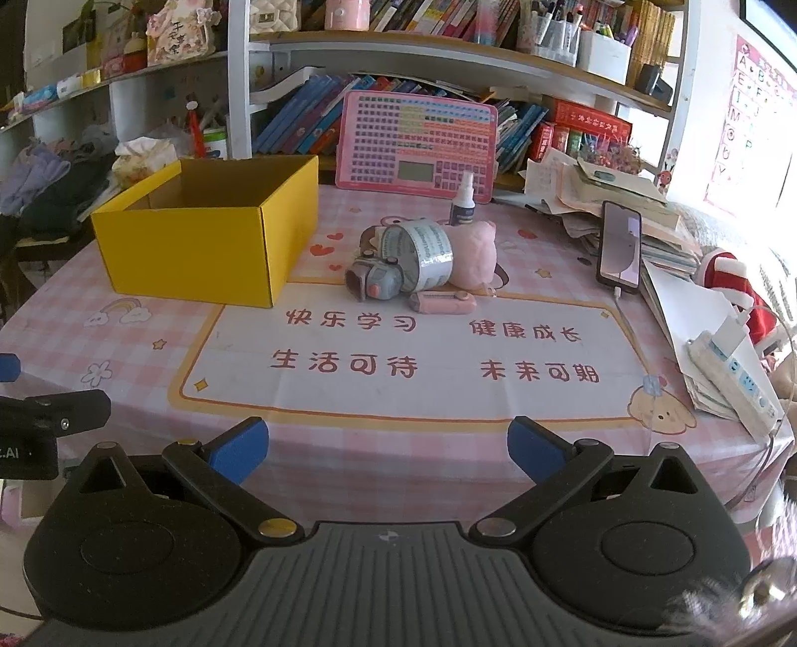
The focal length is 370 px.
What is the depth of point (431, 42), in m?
0.555
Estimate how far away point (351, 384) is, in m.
0.323
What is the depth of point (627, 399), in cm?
32.5
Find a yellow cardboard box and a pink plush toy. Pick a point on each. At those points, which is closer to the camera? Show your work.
Yellow cardboard box: pixel (203, 230), depth ≈ 32.9 cm
Pink plush toy: pixel (471, 241), depth ≈ 40.6 cm
Depths: 32.9 < 40.6
Closer: yellow cardboard box
